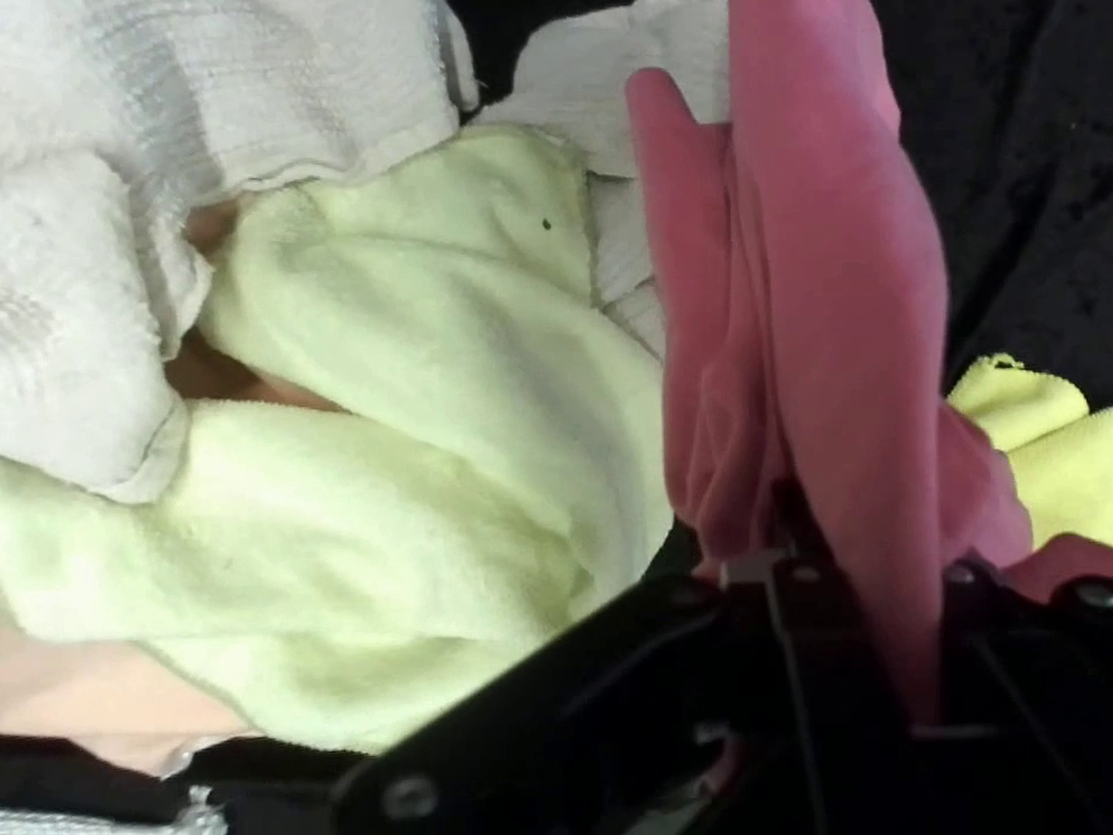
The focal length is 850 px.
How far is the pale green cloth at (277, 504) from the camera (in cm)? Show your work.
Real span: about 19.7 cm
Edges: (75, 641), (592, 292)
Span in pixels = sqrt((592 - 75)^2 + (641 - 292)^2) = 624 px
Depth = focal length * real span / span in pixels = 850 * 19.7 / 624 = 26.8 cm
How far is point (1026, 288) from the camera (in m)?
0.396
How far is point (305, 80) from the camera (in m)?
0.291
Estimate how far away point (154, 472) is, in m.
0.269
